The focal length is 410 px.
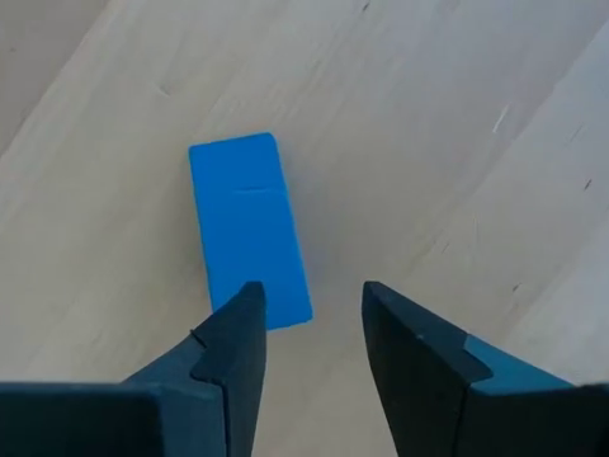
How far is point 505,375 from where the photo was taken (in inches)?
2.49

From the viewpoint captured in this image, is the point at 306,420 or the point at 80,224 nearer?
the point at 80,224

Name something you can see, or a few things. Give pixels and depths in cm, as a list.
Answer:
- blue block (248, 229): 12.9 cm

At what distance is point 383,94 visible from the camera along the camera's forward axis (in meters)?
0.16

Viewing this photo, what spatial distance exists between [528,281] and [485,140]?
0.06 meters

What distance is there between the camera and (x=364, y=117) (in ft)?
0.52

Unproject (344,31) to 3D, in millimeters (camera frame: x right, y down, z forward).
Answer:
(14, -72, 152)

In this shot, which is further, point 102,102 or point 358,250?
point 358,250

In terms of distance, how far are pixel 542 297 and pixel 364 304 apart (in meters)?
0.12

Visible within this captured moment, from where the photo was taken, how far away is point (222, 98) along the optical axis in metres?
0.15

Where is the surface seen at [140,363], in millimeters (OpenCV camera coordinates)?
(-63, 52, 153)

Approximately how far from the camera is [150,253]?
0.15 meters

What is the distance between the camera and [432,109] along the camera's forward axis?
0.528ft

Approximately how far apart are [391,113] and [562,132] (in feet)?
0.23

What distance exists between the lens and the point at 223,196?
130mm

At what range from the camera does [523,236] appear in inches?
6.85

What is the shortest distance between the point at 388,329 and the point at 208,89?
0.11 metres
